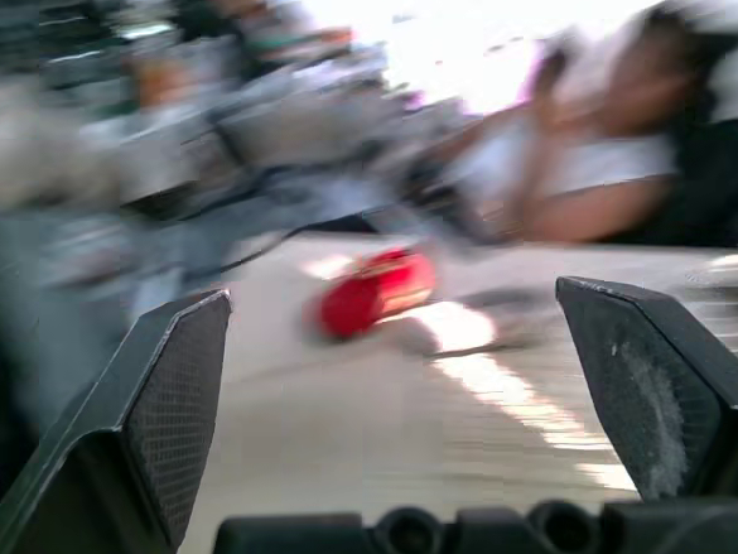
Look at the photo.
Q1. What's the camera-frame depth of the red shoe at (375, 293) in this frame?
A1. About 21.1 inches

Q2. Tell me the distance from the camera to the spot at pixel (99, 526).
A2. About 2.3 inches

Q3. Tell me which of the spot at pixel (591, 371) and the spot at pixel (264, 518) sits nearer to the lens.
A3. The spot at pixel (264, 518)

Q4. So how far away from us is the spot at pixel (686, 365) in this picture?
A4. About 2.5 inches

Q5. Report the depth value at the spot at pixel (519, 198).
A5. About 37.6 inches

